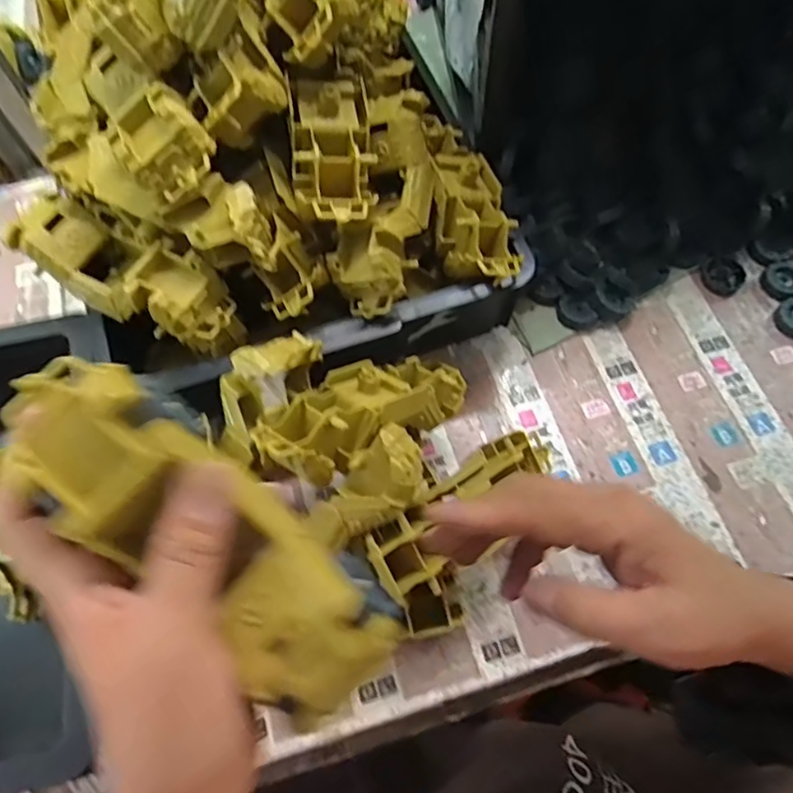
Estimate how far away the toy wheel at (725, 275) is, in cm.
57.1
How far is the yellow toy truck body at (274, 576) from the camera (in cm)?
23.4
